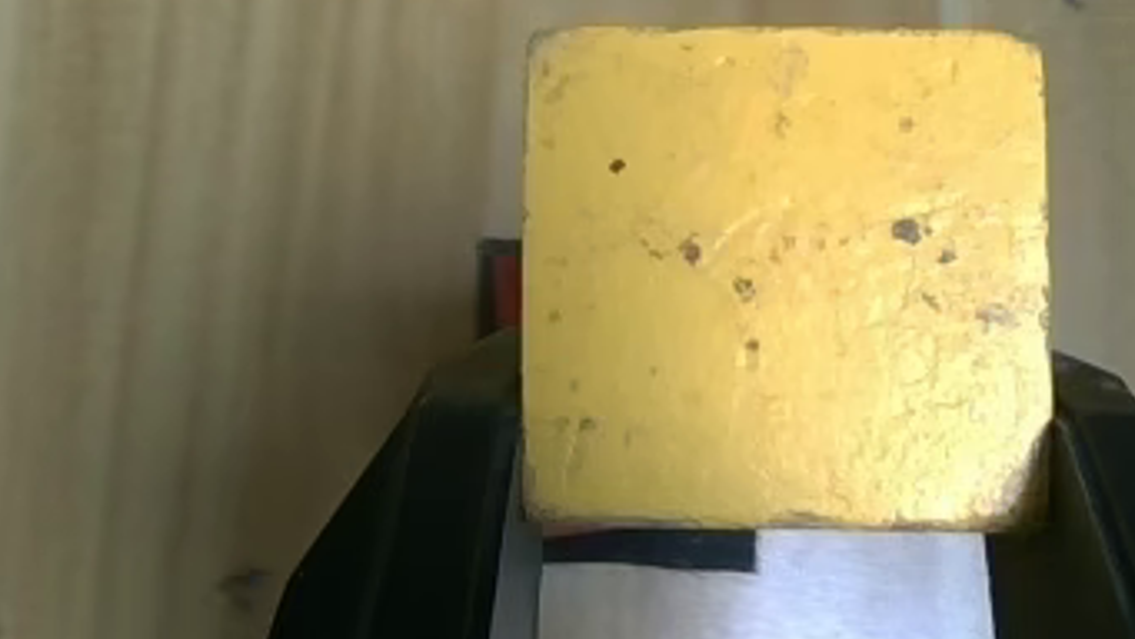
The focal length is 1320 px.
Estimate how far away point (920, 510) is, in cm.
10.2
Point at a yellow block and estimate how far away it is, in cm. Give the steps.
Location: (787, 281)
Edge pixels: (524, 277), (1050, 277)
Apparent size = 1050 - 524 = 526 px
Physical size: about 4.2 cm
Depth = focal length * physical size / apparent size = 1320 * 4.2 / 526 = 10.5 cm
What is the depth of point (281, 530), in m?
0.22
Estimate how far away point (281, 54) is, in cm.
23.1
